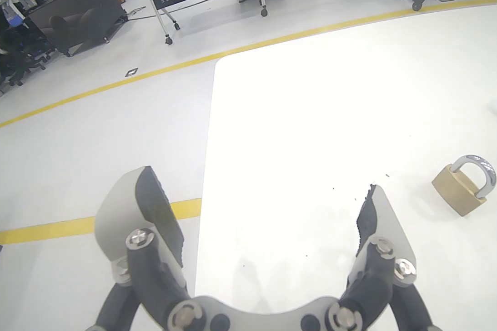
gripper opening for the padlock:
4 cm
the padlock depth (from camera):
20 cm
Distance (the padlock at pixel (456, 188), the silver shackle at pixel (488, 170)):
4 cm
camera-to-silver shackle distance:
16 cm
